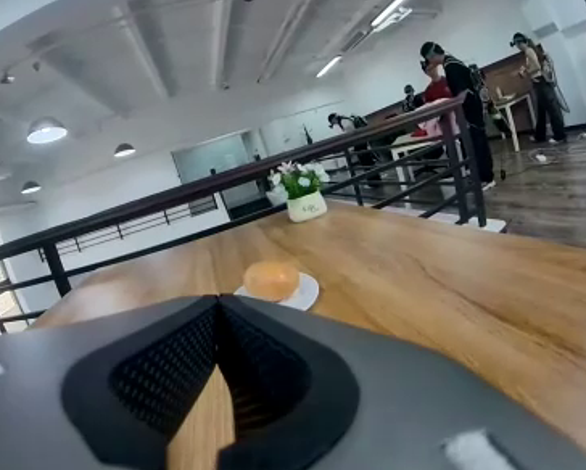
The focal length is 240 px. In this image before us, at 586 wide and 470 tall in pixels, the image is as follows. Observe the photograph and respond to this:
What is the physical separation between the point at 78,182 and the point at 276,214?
5966 millimetres

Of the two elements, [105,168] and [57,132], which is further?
[105,168]

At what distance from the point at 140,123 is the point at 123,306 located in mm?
5872

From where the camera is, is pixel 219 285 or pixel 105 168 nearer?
pixel 219 285

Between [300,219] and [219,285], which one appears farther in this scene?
[300,219]

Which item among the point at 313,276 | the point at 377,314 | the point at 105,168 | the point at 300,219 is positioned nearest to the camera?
the point at 377,314

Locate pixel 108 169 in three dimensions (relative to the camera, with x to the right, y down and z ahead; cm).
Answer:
(-428.1, -138.8, 444.8)

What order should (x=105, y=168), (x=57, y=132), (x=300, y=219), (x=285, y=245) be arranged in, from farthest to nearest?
1. (x=105, y=168)
2. (x=57, y=132)
3. (x=300, y=219)
4. (x=285, y=245)

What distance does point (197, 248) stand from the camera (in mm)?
816

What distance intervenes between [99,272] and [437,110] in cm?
206.8

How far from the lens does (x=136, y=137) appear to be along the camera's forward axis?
4580mm

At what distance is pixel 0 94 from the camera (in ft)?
5.17

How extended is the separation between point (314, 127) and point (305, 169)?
5931 mm

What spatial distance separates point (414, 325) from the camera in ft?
0.97

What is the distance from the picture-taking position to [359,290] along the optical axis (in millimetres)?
396

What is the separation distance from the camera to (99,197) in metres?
4.44

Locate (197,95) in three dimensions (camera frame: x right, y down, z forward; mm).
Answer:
(-2253, -3437, 5001)

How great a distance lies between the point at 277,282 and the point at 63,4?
1673mm

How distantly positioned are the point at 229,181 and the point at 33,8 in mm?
1484

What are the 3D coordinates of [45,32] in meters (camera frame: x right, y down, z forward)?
(-1.375, -1.131, 0.590)

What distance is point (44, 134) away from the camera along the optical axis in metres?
1.78

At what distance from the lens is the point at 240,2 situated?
2.70 metres

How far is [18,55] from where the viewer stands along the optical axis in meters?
1.17
